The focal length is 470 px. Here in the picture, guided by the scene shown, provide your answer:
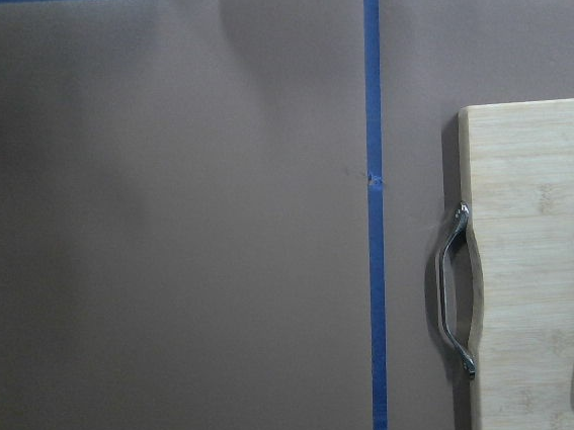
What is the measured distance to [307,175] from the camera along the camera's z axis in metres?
0.319

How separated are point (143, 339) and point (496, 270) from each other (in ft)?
0.795

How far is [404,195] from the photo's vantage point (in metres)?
0.317

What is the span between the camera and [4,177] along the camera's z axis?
1.076 feet

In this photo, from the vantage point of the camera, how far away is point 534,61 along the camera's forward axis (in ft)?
1.012

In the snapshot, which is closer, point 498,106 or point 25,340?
point 498,106

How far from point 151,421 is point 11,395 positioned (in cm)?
10.0

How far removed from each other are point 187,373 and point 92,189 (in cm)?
14.3

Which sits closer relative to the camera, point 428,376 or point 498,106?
point 498,106

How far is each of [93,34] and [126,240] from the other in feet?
0.463

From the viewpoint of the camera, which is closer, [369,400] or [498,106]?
[498,106]

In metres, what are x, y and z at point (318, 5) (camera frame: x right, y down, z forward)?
(0.021, -0.140, 0.313)

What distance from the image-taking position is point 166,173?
323 mm

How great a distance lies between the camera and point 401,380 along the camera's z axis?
323 mm

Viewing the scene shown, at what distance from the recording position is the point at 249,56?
0.317 meters

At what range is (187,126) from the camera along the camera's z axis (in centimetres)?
32.1

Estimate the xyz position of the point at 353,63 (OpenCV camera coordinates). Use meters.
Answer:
(0.045, -0.102, 0.314)

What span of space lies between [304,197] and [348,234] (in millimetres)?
39

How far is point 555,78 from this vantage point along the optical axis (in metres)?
0.308

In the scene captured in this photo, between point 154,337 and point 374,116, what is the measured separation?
0.700 feet

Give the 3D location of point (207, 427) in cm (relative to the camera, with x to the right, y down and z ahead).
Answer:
(-5.6, 14.8, 33.1)
